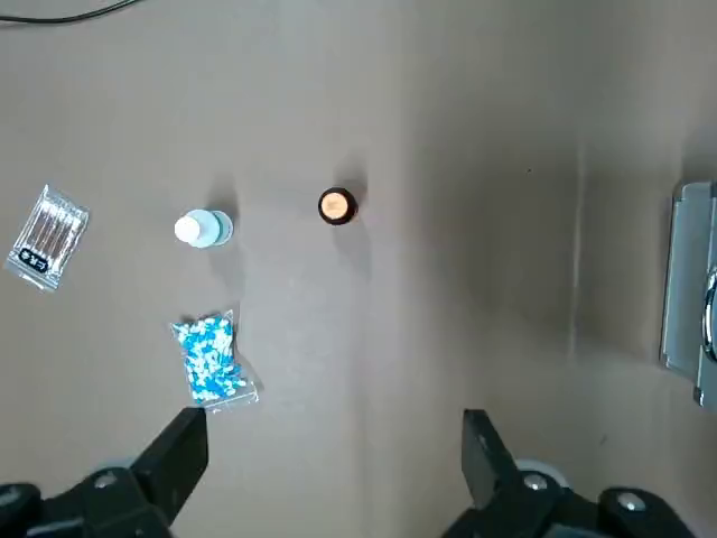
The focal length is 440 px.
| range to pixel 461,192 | 57 cm. |
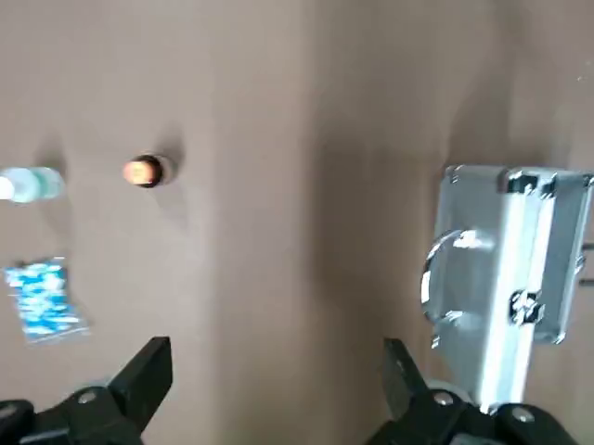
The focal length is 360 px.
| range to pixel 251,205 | 56 cm. |
